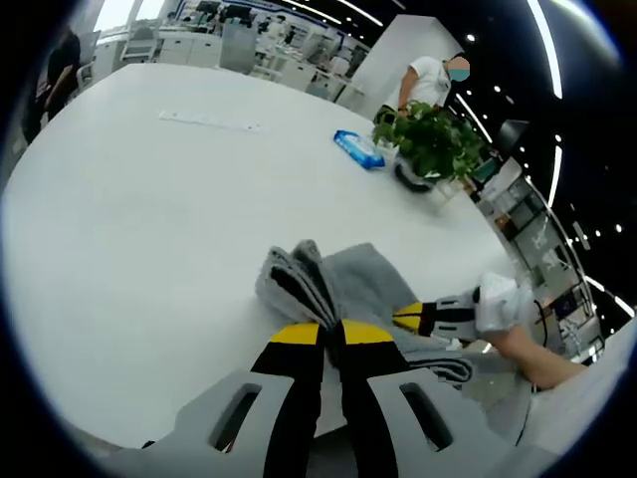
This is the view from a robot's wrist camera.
<question>So how far away from us is the green plant at (433, 145) in this picture? A rough figure will do. Write numbers in words.</question>
<answer>Five hundred fifty-seven millimetres.</answer>
<question>Is pixel (360, 297) less than 400 millimetres from the camera?</question>
<answer>Yep.</answer>
<question>What distance is the flat blue plastic packet at (360, 148) from the camera at? A rough figure will do. Write numbers in words.</question>
<answer>Six hundred nine millimetres.</answer>
<question>Measure how much further back pixel (218, 104) is relative to the white table at (150, 199). A rough figure will do. Write numbers in words.</question>
<answer>Two hundred forty-two millimetres.</answer>
<question>Okay, pixel (196, 257) versus pixel (389, 220): which one's closer to the camera?</question>
<answer>Pixel (196, 257).</answer>
